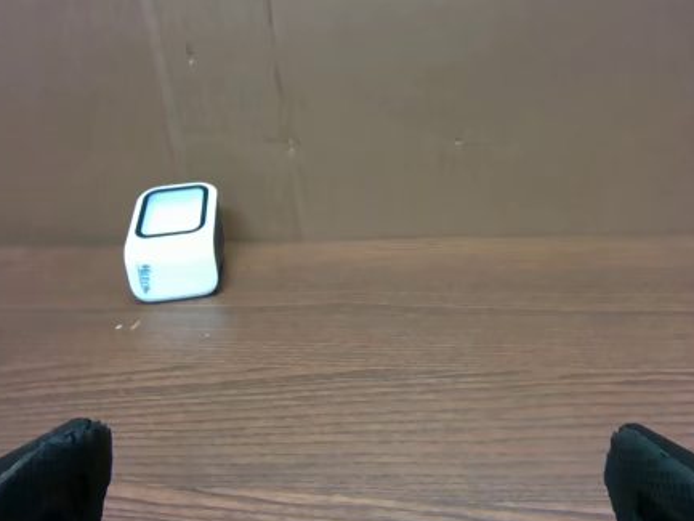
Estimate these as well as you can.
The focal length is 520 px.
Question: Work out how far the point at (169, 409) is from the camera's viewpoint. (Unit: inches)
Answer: around 15.3 inches

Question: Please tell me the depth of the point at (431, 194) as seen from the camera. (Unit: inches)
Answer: around 23.7 inches

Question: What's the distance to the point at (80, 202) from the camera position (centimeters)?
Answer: around 69.5 centimeters

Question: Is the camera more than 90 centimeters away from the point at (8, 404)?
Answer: no

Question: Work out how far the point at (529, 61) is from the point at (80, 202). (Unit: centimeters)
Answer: around 58.0 centimeters

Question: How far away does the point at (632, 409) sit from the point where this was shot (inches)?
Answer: around 13.6 inches

